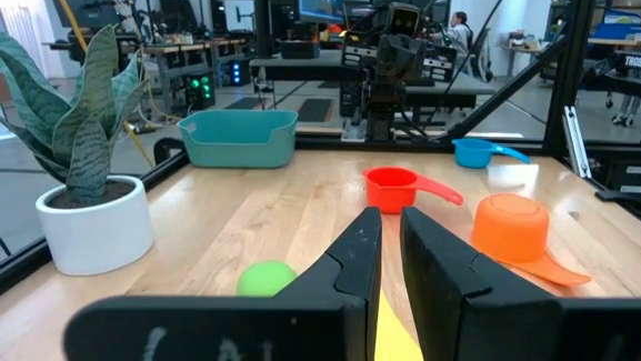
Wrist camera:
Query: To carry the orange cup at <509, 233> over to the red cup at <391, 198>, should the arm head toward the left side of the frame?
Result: Yes.
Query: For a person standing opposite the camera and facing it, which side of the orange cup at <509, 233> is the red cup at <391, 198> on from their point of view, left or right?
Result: Right.
